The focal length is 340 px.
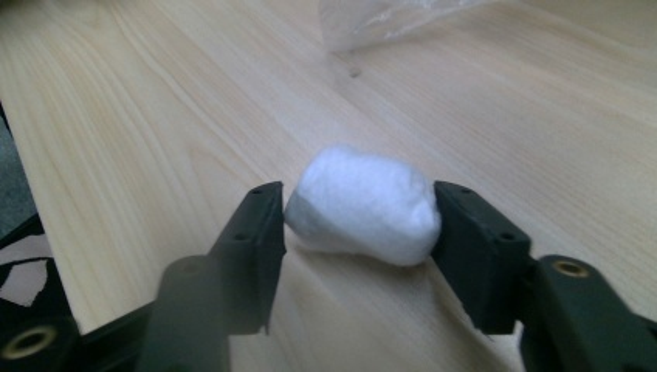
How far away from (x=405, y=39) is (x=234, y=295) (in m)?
0.143

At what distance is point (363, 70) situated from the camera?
15.9 cm

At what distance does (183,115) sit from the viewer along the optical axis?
0.170m

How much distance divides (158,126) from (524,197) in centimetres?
16.7

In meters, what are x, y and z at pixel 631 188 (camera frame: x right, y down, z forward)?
(0.101, 0.001, 0.112)

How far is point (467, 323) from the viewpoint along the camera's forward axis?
10.4 cm

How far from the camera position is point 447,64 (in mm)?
151

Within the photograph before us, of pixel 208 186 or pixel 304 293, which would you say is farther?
pixel 208 186

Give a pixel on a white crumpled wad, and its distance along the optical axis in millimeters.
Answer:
(360, 220), 86 millimeters

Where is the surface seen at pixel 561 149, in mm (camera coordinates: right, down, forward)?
(86, -13, 122)

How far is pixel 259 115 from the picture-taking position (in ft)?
0.524

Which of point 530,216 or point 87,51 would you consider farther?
point 87,51

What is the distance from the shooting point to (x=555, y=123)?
128 mm

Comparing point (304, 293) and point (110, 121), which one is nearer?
point (304, 293)

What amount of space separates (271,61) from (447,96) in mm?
90

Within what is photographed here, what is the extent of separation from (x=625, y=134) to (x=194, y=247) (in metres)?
0.167

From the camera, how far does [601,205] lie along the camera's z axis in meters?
0.111

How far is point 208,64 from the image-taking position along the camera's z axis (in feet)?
0.606
